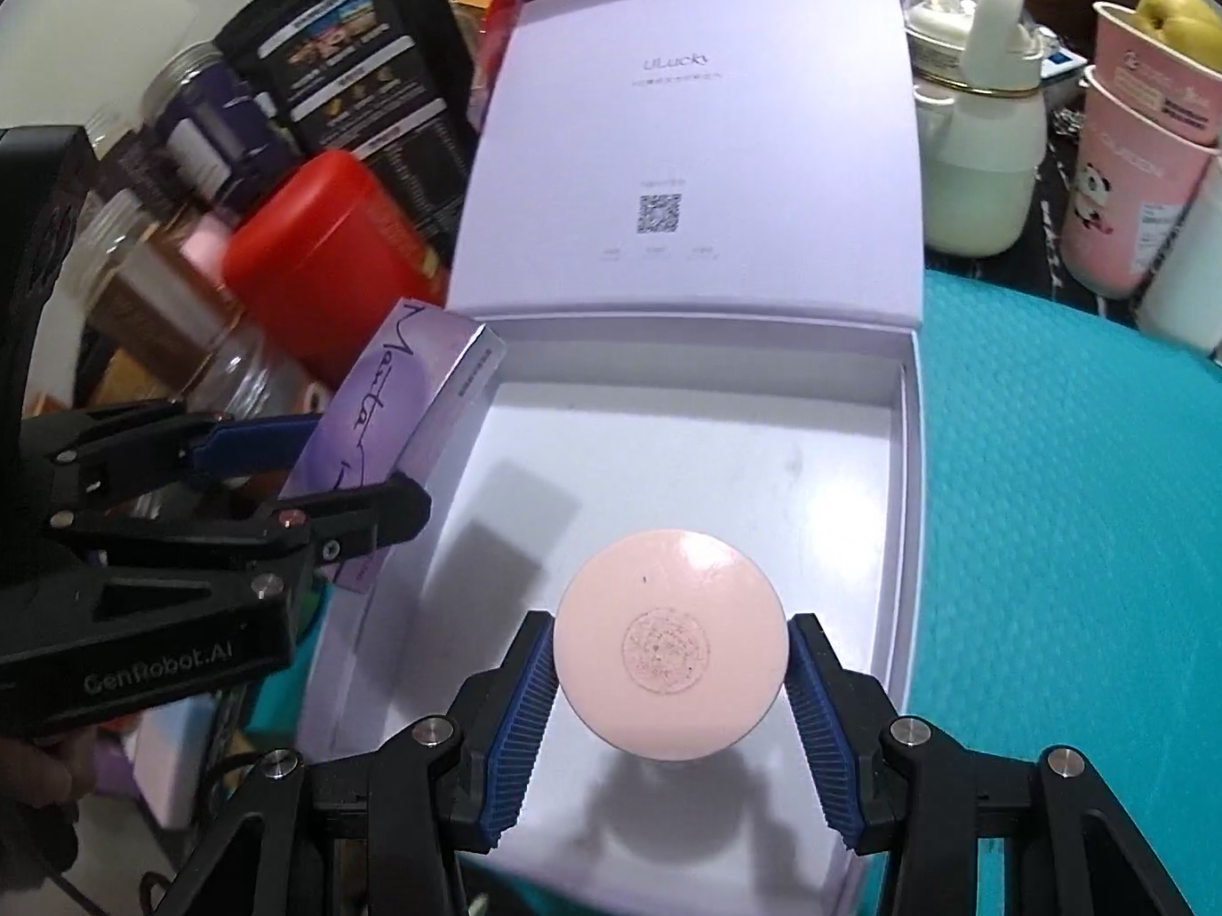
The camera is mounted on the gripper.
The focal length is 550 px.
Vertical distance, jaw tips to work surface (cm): 9.3
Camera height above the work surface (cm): 22.3
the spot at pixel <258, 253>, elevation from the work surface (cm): 13.7
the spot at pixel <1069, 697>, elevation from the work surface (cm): 0.0
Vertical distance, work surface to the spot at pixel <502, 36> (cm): 13.5
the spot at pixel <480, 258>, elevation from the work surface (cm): 6.5
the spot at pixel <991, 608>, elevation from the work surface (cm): 0.0
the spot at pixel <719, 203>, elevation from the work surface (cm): 7.5
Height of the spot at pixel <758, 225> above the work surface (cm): 7.0
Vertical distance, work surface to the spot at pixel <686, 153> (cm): 8.6
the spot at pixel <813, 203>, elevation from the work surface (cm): 7.5
